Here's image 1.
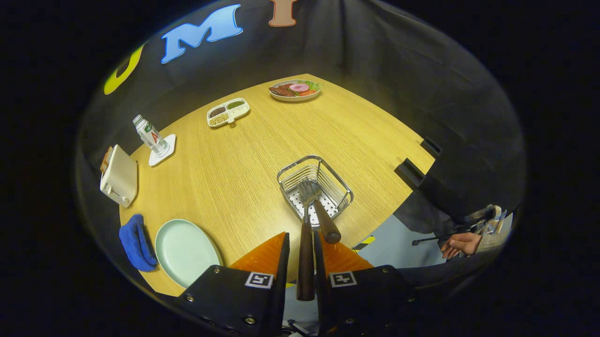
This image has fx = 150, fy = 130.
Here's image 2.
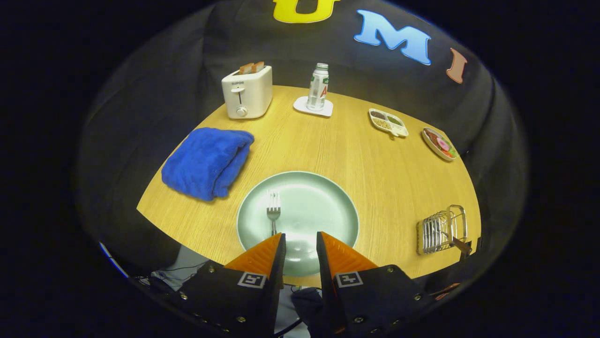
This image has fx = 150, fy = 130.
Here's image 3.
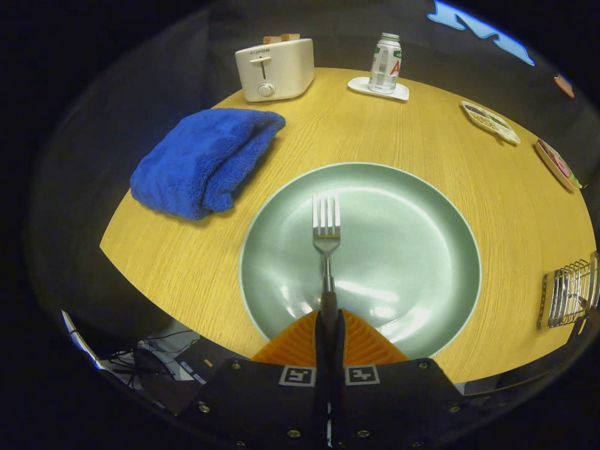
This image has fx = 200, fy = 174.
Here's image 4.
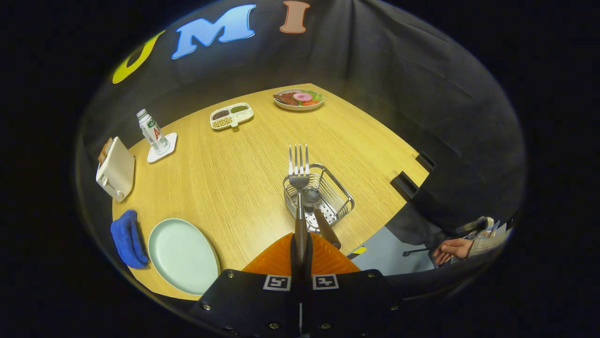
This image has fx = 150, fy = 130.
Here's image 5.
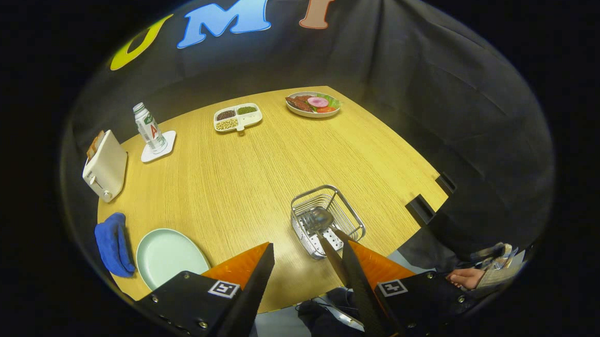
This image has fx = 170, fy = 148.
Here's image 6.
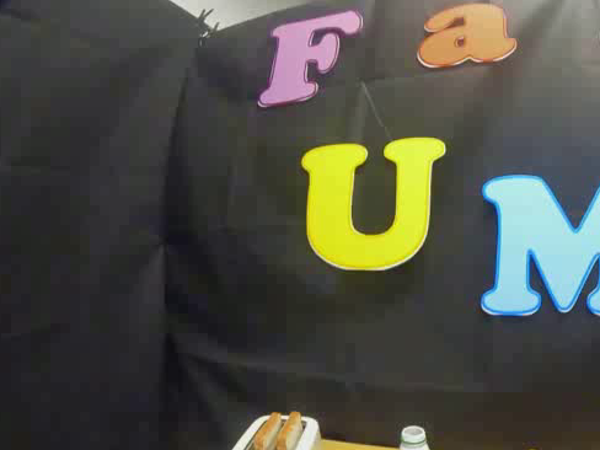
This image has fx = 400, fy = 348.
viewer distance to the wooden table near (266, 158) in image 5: 38.0 cm
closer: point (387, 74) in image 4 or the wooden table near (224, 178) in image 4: the wooden table near (224, 178) in image 4
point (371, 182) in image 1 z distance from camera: 27.5 cm
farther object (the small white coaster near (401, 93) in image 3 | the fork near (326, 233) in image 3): the small white coaster
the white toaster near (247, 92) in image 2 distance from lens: 30.5 cm
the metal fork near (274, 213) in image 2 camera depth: 23.5 cm
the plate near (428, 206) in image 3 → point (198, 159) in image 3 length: 21.2 cm
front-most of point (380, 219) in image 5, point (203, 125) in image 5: point (380, 219) in image 5
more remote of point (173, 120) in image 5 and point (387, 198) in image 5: point (173, 120) in image 5
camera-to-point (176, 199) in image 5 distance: 28.8 cm
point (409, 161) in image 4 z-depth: 35.3 cm
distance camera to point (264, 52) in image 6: 91.1 cm
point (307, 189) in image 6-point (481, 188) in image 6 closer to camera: point (481, 188) in image 6
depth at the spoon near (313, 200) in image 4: 26.5 cm
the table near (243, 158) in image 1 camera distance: 33.3 cm
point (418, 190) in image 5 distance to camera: 31.1 cm
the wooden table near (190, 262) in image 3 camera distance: 17.5 cm
